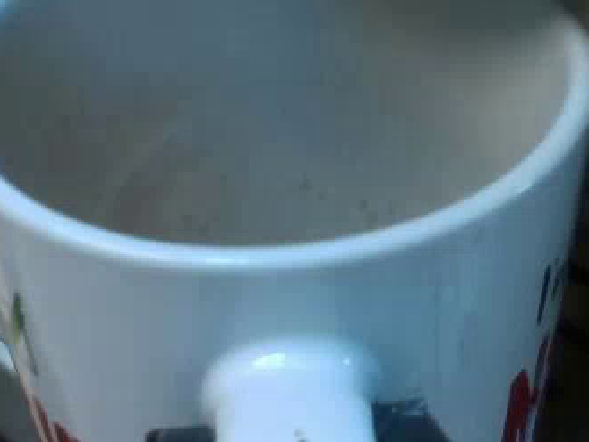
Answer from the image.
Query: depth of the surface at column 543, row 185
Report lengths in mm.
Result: About 124 mm from the camera.
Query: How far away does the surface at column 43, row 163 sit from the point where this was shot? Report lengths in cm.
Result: 15.9 cm, roughly.
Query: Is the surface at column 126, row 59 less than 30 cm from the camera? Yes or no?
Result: yes
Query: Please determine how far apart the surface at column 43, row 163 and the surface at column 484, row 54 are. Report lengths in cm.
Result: Estimated: 6.7 cm.
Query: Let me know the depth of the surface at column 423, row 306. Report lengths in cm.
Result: The camera is 12.2 cm from the surface at column 423, row 306.
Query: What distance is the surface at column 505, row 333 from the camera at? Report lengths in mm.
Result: I'd estimate 138 mm.
